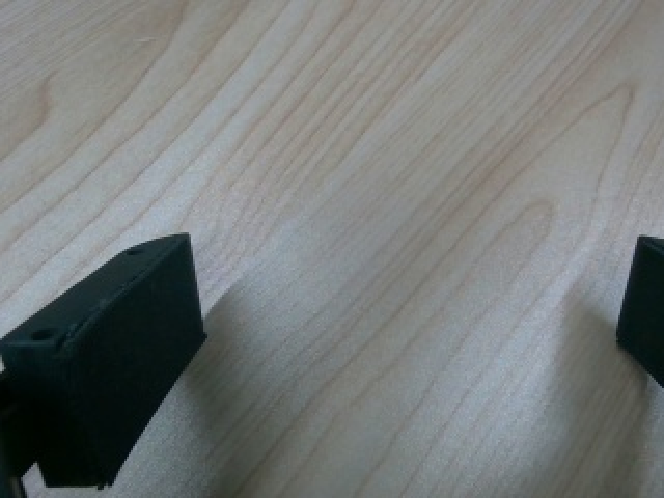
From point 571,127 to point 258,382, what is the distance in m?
0.103

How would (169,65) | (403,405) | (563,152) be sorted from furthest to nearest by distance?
(169,65)
(563,152)
(403,405)

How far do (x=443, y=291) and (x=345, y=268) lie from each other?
0.023 metres

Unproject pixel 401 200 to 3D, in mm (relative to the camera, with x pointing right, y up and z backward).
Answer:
(17, 12, -111)

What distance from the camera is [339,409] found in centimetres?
9.2

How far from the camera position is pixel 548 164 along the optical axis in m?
0.112

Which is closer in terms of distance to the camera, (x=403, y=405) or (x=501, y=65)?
(x=403, y=405)

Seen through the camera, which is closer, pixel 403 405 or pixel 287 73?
pixel 403 405

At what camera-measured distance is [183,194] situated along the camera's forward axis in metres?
0.117

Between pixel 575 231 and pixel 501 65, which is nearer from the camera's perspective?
pixel 575 231

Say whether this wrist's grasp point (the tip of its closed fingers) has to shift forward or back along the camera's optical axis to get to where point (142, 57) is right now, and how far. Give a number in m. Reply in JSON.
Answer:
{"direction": "forward", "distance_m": 0.025}

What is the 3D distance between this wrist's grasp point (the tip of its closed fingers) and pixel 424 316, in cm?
1.5

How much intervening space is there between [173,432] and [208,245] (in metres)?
0.041

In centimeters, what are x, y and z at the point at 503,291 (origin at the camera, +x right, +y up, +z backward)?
(3.9, -1.0, -9.9)

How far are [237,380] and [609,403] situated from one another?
0.254ft

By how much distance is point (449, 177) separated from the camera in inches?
4.44

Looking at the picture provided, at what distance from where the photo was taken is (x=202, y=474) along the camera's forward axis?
9.0 centimetres

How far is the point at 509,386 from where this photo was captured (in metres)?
0.091

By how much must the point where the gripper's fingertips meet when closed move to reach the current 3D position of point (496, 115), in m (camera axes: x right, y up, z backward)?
(0.025, 0.044, -0.008)

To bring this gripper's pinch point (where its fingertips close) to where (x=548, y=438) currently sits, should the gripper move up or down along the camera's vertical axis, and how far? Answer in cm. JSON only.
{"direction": "down", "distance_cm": 3.1}

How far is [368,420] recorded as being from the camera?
0.297ft

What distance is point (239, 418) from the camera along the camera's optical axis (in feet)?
0.306

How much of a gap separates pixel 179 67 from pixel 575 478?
14.3 centimetres

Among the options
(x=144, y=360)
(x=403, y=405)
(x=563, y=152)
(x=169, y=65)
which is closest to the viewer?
(x=144, y=360)

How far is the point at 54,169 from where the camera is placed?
0.403ft

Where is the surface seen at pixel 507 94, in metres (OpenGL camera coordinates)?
(0.050, 0.044, -0.123)

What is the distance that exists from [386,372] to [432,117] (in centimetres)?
6.9
